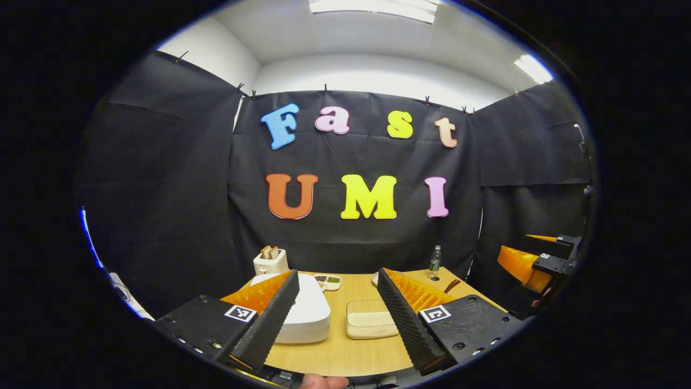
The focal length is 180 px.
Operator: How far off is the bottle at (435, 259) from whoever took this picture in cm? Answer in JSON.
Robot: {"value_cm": 72.2}
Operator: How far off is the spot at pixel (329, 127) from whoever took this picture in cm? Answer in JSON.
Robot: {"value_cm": 98.3}
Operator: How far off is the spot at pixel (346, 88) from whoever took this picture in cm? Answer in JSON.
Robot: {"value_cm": 101.1}
